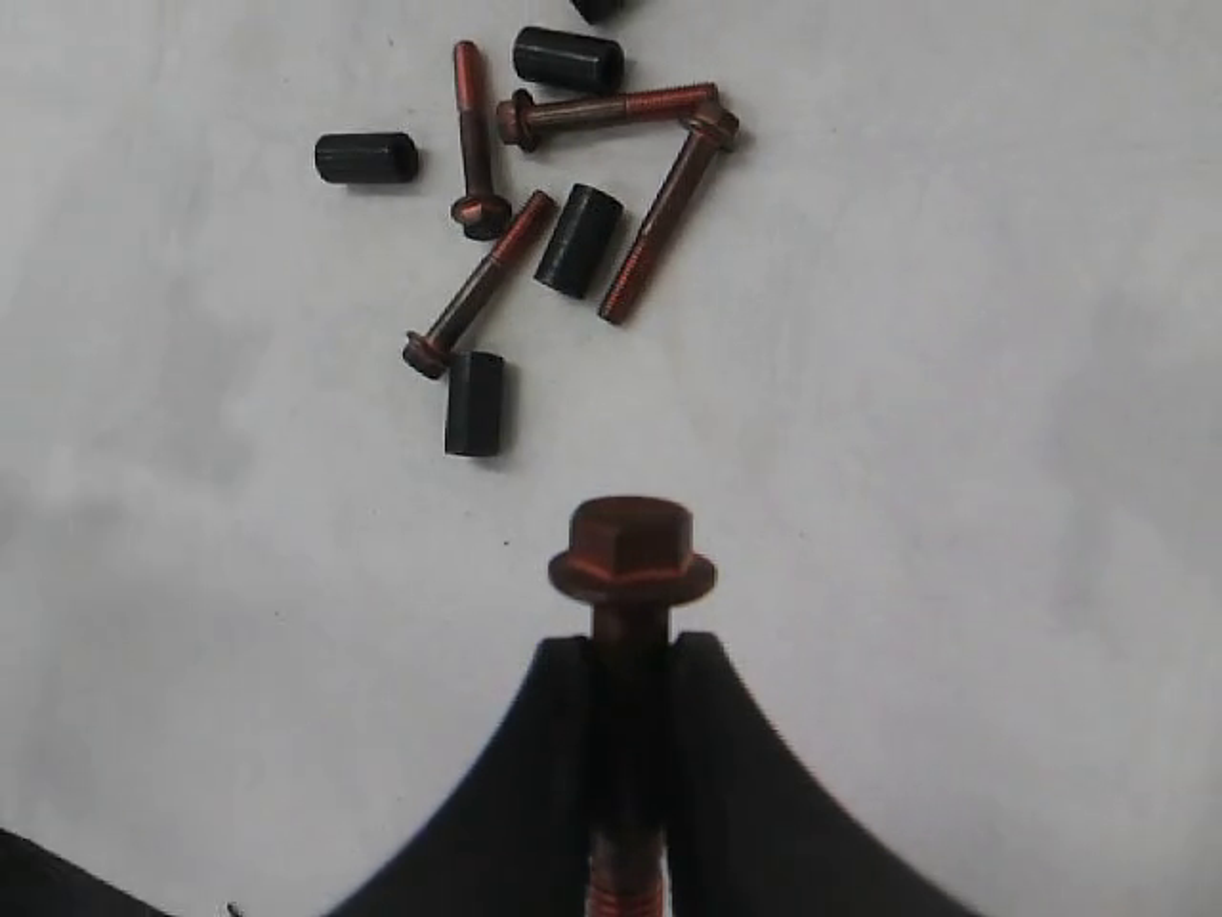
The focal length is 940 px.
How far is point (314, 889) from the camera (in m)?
0.323
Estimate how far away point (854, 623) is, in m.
0.266
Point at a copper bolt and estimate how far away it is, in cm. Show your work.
Location: (524, 123)
Opposite edges: (497, 121), (687, 113)
Size in pixels = sqrt((687 - 497)^2 + (121 - 113)^2) = 190 px
True size ≈ 6.4 cm
Distance = focal length * true size / size in pixels = 940 * 6.4 / 190 = 31.7 cm
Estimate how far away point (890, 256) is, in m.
0.276
